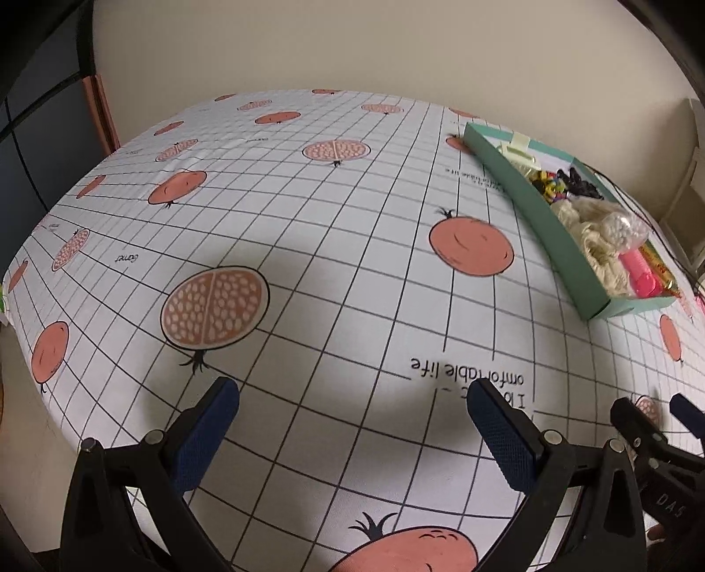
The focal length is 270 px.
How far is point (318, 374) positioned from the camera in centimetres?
12.4

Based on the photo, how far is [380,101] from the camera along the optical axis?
16.05 inches

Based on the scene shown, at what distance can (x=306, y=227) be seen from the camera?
182 mm

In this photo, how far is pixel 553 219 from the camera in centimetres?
16.6

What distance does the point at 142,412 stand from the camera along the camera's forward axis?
104mm

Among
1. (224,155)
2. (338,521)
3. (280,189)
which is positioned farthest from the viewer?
(224,155)

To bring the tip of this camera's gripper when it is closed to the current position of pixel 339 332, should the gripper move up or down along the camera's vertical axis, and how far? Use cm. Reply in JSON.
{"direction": "up", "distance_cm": 2.0}

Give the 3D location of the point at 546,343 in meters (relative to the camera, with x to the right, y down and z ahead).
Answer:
(0.120, 0.026, 0.134)

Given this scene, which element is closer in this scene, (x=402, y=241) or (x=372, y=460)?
(x=372, y=460)

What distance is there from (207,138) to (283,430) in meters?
0.406

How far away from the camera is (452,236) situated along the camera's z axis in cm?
18.2

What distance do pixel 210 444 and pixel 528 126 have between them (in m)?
0.695

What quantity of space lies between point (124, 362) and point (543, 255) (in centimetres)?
30.9

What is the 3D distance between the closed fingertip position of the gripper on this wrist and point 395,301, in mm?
47

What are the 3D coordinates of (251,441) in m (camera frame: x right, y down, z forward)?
(-0.045, 0.062, 0.104)

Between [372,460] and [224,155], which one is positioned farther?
[224,155]

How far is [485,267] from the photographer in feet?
0.546

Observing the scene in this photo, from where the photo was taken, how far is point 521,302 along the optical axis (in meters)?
0.151

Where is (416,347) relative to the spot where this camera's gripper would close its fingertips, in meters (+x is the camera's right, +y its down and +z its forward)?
(0.033, -0.012, 0.002)

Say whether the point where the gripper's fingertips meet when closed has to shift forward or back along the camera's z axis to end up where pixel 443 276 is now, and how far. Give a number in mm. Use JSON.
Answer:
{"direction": "forward", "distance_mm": 30}

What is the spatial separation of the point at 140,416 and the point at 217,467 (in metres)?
0.054

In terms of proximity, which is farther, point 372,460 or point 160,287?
point 160,287

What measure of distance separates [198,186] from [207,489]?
0.839 feet

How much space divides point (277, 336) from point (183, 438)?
77mm

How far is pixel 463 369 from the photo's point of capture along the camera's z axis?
126mm

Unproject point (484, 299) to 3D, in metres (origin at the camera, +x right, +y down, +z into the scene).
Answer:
(0.081, -0.002, 0.151)

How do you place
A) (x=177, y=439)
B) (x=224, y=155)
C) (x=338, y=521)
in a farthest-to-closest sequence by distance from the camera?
(x=224, y=155)
(x=338, y=521)
(x=177, y=439)
